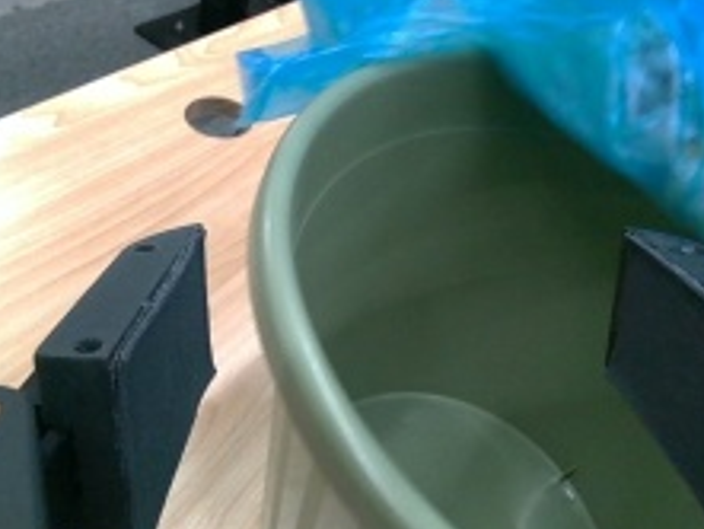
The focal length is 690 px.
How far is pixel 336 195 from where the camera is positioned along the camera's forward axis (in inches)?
8.88

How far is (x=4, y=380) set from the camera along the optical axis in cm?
32.9

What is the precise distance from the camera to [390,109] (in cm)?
22.7

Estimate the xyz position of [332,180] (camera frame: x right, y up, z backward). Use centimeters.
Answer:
(-0.6, 2.7, -21.7)

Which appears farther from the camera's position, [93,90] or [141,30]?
[141,30]

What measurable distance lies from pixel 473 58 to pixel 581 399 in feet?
0.60

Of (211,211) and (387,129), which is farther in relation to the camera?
(211,211)

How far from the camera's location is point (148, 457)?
0.08 metres

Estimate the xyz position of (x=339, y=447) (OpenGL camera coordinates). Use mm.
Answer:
(-2, -33, -127)

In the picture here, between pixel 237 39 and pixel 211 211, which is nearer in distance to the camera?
pixel 211 211

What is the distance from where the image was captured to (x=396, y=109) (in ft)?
0.75

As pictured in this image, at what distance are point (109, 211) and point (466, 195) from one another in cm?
23.8

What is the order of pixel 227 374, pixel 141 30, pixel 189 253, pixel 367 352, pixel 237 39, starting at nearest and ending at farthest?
pixel 189 253 → pixel 367 352 → pixel 227 374 → pixel 237 39 → pixel 141 30

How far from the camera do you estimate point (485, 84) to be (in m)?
0.24

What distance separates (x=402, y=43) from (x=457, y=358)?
16.9 centimetres

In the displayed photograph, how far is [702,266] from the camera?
8.7cm

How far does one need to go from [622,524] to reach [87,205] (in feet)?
1.10

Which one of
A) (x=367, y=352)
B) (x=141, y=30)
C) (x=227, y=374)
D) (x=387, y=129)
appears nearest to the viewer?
(x=387, y=129)

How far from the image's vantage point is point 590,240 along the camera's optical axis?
29.0 centimetres

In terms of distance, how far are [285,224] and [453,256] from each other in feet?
0.49

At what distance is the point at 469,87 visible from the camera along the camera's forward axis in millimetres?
241

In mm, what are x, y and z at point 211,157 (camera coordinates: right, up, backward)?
(-96, 73, -470)

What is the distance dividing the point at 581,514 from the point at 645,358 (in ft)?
0.91
